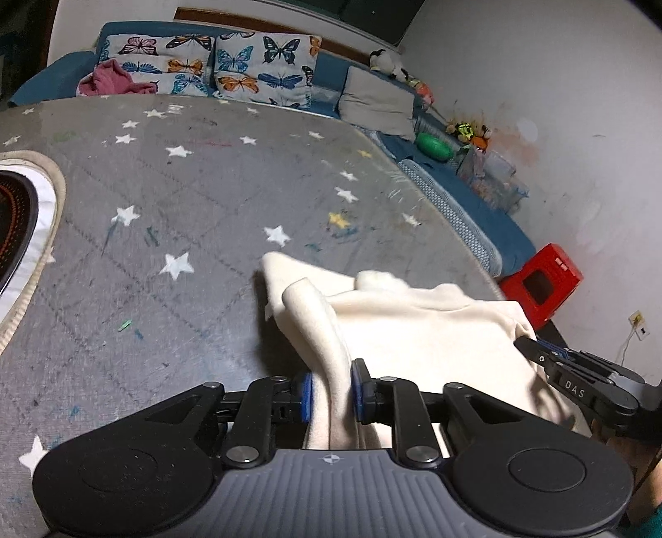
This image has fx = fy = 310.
Input: Judge whether pixel (254, 153) lies more than 40 centimeters away from the camera. (Y/N)
Output: N
Input: Can you tell me which is farther away, pixel (525, 265) or pixel (120, 334)?
Output: pixel (525, 265)
Input: distance camera pixel (223, 260)
Report lengths in cm. Round it. Number only.
Output: 21
Input: Find the distance between pixel (523, 68) and the camera. Report lengths in cm. Round it. Number only.
Output: 140
Input: Which is closer to where the photo was taken from, pixel (283, 72) or pixel (329, 326)?
Output: pixel (329, 326)
